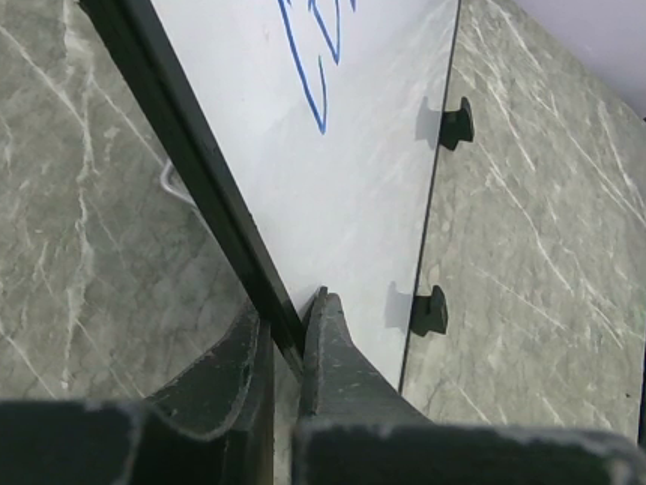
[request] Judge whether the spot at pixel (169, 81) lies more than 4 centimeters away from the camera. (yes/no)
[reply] yes
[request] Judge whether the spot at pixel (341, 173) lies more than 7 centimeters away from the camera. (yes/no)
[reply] yes
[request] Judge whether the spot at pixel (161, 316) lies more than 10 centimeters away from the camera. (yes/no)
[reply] yes
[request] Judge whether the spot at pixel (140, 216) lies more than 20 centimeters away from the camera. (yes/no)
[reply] yes
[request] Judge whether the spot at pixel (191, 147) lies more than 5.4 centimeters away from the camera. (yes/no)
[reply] yes
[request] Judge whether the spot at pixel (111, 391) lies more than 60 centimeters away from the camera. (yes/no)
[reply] no
